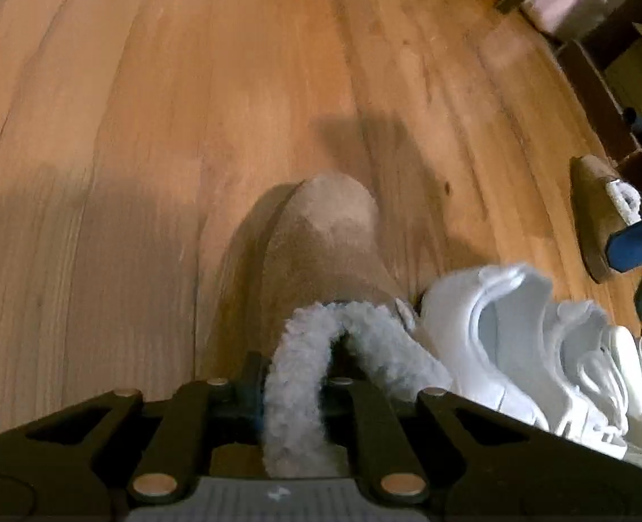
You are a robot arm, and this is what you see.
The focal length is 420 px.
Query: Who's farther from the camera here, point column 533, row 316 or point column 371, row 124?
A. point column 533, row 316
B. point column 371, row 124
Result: B. point column 371, row 124
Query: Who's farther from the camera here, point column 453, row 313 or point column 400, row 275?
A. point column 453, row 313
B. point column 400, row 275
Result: B. point column 400, row 275
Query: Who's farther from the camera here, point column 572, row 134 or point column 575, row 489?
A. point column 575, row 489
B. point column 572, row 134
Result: B. point column 572, row 134
